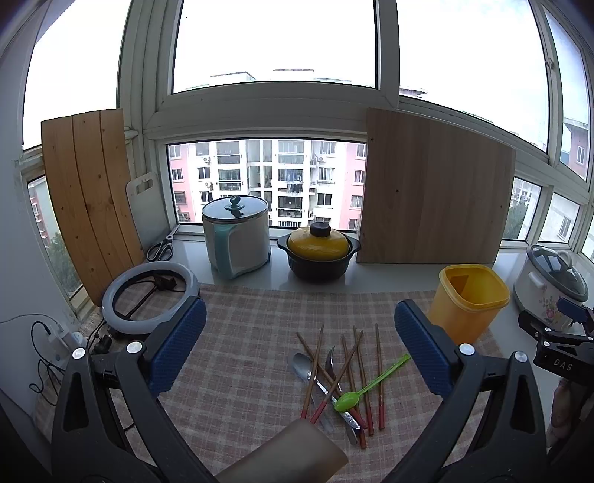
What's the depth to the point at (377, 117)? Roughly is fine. About 48 centimetres
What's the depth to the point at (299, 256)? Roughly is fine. About 50 centimetres
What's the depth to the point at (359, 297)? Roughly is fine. About 49 centimetres
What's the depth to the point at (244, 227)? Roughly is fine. About 50 centimetres
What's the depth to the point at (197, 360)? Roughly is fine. About 32 centimetres
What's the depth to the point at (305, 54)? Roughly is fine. About 47 centimetres
